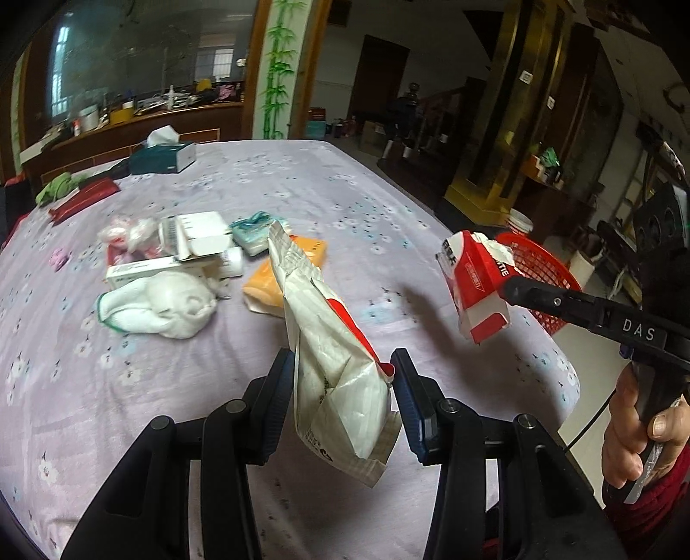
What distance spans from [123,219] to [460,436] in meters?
0.312

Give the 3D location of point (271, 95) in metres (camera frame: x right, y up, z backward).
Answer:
(-0.347, 0.922, -1.003)

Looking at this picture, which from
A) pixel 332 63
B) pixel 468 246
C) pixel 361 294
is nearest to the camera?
pixel 468 246

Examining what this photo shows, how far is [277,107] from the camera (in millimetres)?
1061

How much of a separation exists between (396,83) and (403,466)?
18.104ft

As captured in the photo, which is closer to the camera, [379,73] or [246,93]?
[246,93]

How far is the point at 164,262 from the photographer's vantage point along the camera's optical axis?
0.622ft

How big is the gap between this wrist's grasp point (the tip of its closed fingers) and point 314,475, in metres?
0.090

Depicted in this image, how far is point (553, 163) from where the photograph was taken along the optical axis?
61.06 inches

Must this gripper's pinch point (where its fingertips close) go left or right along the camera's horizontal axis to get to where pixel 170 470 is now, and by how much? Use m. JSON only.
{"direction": "left", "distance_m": 0.047}

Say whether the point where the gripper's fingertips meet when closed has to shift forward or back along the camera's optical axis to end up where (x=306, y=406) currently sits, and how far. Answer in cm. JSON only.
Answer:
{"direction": "back", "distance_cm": 2.8}

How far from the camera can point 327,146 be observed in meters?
0.719

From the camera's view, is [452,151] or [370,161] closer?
[452,151]

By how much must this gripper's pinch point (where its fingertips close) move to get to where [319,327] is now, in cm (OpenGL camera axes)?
(-0.9, 1.9, 2.5)

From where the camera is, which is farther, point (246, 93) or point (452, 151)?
point (452, 151)

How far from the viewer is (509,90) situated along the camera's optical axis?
1.274 metres

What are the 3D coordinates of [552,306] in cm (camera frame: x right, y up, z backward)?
(12.7, -1.2, -12.5)

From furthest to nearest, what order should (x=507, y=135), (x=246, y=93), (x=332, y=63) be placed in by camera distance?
1. (x=332, y=63)
2. (x=507, y=135)
3. (x=246, y=93)

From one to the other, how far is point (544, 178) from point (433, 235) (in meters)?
2.338

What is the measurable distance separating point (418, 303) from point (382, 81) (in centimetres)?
522.0

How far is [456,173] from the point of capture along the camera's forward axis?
199.1 cm

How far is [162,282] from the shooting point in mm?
167

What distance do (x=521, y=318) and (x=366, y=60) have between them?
516.1 centimetres

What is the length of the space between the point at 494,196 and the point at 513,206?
605mm

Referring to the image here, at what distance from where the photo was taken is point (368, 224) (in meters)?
0.393

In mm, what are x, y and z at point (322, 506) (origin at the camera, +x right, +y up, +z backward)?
(-13, -137, -123)

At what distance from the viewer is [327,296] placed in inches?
4.91
